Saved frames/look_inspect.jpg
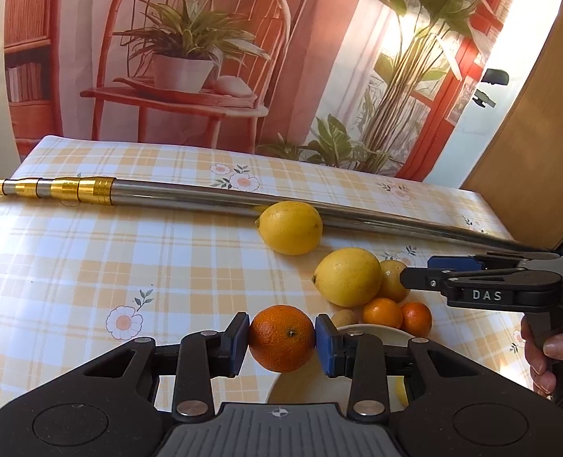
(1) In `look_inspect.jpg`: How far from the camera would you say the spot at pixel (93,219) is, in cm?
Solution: 27.1cm.
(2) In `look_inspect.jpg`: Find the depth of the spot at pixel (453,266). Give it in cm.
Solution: 25.6cm.
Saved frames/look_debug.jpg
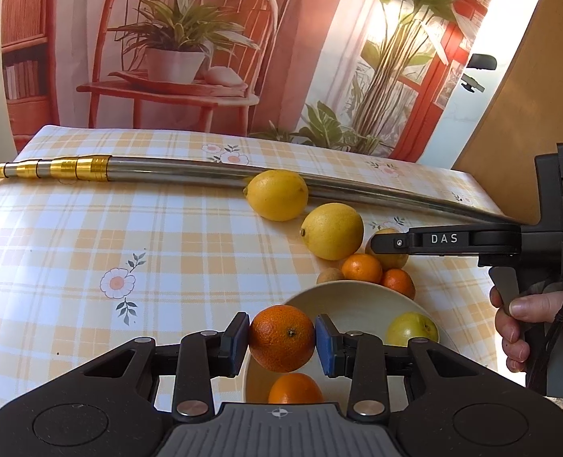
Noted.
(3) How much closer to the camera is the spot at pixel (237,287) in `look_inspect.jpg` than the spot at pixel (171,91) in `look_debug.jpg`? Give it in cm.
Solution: 37.0cm.
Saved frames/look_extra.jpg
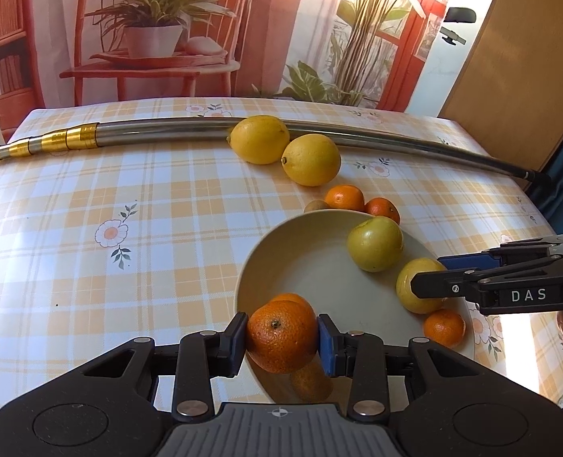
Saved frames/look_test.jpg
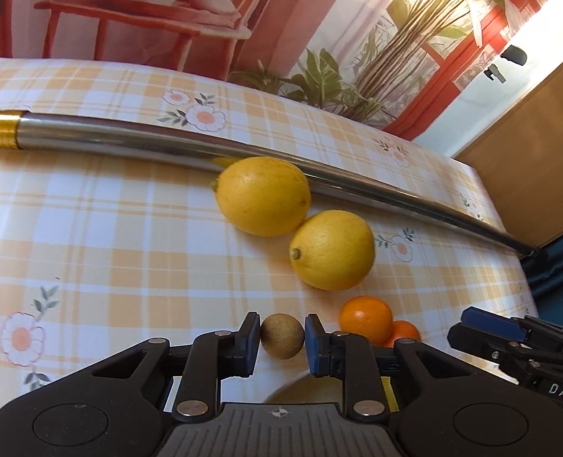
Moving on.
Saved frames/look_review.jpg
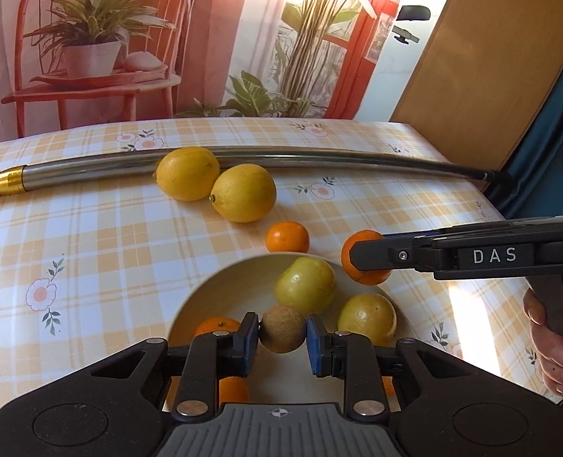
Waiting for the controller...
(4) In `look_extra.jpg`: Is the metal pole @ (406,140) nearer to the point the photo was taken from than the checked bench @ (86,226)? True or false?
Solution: False.
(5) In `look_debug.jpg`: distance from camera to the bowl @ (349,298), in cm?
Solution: 25.0cm.
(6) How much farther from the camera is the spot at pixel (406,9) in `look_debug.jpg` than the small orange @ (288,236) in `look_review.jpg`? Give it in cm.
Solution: 26.4cm.
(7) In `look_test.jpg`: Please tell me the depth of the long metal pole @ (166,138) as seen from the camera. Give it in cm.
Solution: 19.4cm.
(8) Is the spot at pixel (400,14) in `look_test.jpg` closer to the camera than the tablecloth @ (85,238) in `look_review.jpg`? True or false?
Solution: False.
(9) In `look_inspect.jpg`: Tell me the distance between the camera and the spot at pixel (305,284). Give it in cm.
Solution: 29.0cm.
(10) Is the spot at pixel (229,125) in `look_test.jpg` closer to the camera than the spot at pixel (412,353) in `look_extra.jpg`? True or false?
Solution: False.
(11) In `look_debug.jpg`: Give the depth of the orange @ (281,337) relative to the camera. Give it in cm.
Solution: 13.0cm.
